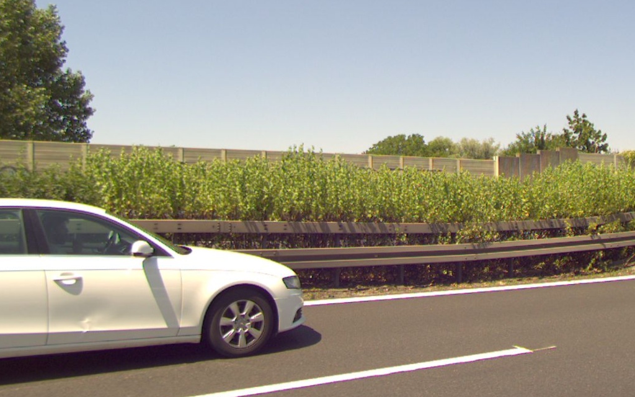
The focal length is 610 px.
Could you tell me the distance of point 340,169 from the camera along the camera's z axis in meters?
10.8

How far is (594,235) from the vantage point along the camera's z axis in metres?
12.8

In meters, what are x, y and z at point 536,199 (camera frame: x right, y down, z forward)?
(4.61, 0.02, 12.43)

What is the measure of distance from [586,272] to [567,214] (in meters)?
1.41

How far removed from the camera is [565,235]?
1237 centimetres

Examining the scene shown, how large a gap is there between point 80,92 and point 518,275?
3288cm

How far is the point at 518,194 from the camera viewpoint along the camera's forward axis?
1237cm

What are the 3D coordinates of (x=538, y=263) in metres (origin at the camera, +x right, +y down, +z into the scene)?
(4.79, 1.36, 12.76)

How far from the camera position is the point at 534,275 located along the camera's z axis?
1127cm

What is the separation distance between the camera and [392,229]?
11919 mm

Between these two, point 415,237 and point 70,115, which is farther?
point 70,115

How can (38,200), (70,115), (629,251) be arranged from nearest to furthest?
(38,200), (629,251), (70,115)

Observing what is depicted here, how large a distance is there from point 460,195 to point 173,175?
5.38 metres

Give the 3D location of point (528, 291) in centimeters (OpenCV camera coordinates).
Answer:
(337, 143, 947)

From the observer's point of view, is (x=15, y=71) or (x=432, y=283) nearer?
(x=432, y=283)

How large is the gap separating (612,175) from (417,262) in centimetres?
587

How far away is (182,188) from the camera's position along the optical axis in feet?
30.9

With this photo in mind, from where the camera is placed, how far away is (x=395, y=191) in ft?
36.3

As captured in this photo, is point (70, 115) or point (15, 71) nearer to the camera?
point (15, 71)

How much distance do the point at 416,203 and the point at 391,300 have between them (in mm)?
2947

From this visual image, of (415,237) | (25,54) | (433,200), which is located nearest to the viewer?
(433,200)

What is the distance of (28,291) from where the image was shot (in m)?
5.57

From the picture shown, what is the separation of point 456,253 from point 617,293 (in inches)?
114
